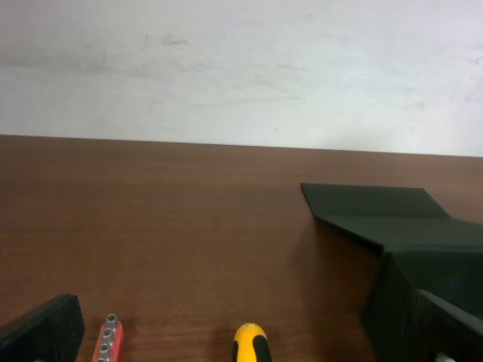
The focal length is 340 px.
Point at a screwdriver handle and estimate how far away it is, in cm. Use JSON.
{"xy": [252, 358], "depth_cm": 23.5}
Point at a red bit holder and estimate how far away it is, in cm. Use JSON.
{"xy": [110, 339], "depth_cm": 25.4}
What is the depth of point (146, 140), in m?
0.615
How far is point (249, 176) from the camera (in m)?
0.533
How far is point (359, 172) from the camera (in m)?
0.588
